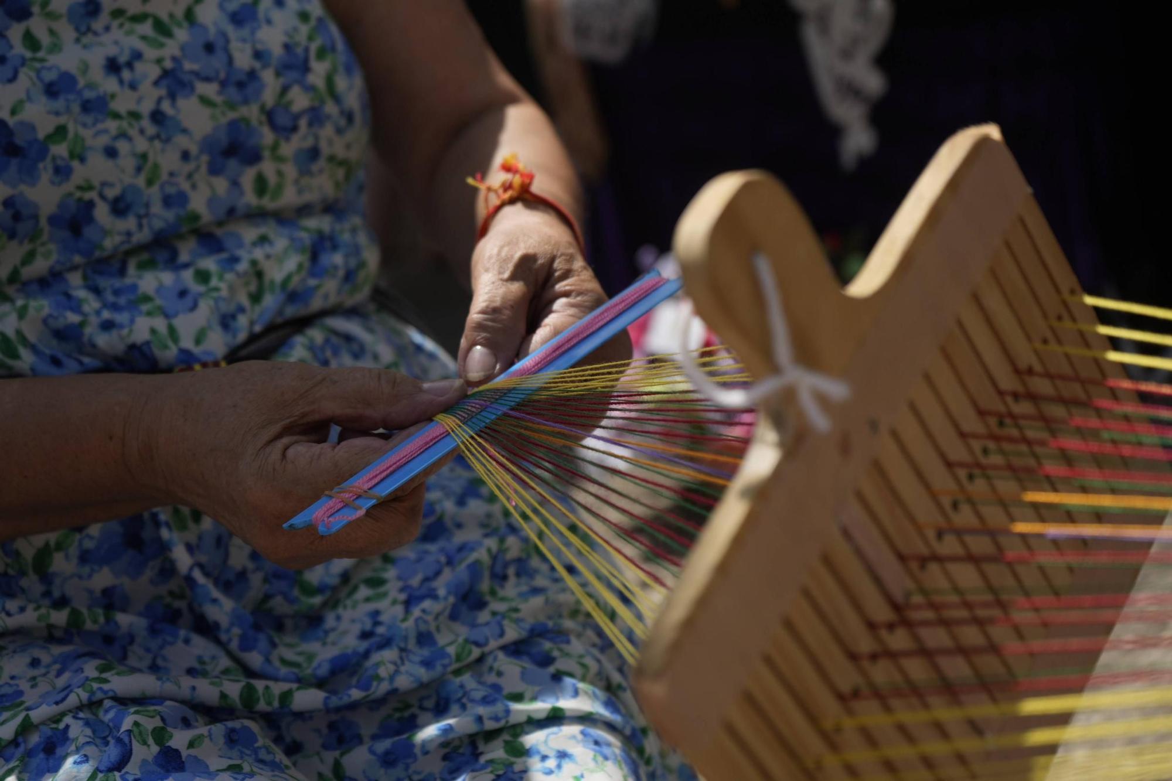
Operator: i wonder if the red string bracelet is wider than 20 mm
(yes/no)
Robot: Yes.
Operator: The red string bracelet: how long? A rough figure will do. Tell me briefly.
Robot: 84 mm, roughly.
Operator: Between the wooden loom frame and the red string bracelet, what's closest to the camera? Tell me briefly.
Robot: The wooden loom frame is closer.
